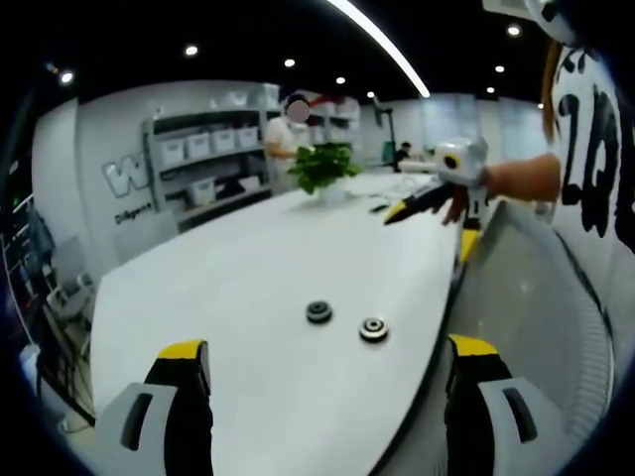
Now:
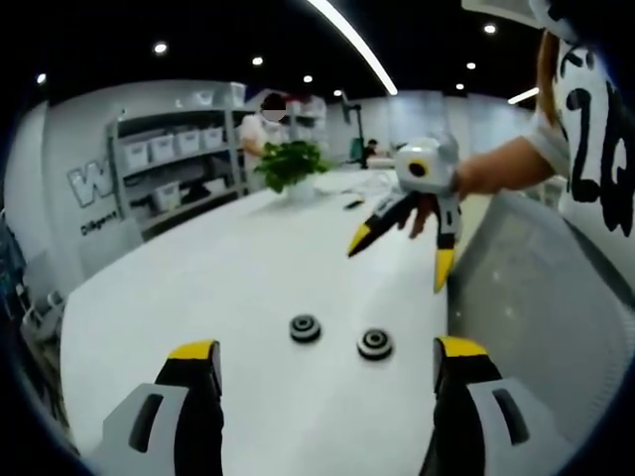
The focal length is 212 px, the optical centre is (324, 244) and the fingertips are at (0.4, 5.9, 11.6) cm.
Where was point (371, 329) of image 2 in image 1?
[372, 316]
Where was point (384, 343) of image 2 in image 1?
[381, 328]
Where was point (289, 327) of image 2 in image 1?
[305, 311]
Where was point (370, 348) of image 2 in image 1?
[369, 332]
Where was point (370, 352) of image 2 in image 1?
[369, 335]
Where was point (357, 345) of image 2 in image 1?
[359, 329]
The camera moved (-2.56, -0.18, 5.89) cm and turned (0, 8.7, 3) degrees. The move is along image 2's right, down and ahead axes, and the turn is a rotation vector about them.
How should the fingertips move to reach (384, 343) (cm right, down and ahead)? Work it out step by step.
Same point in image 1: (381, 328)
Lens distortion: noticeable, but triangulation still works here
With the camera's turn undone = (381, 328) rotated by (0, -8.7, -3) degrees = (352, 323)
Disparity in x = 352 - 384 = -32 px
Pixels from centre = 352 - 324 = 28 px
Depth = (focal length * move right - pixels from centre * move ahead) / disparity = (212 * (-2.56) - 28 * 5.89) / (-32) = (-542.72 - 164.92) / (-32) = -707.64 / (-32) = 22.1 cm
Right of the camera: about 7.0 cm
Down from the camera: about 11.6 cm
From the fingertips = (right, down, depth) - fingertips = (7.0, 11.6, 22.1) - (0.4, 5.9, 11.6) = (6.6, 5.7, 10.5) cm
Between the fingers? no
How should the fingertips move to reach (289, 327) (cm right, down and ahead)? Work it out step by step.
Same point in image 1: (305, 311)
Lens distortion: too large to triangulate
Estimated depth: about 26.5 cm
Right of the camera: about -4.7 cm
Down from the camera: about 11.2 cm
From the fingertips = (right, down, depth) - fingertips = (-4.7, 11.2, 26.5) - (0.4, 5.9, 11.6) = (-5.1, 5.3, 14.9) cm
Between the fingers? no
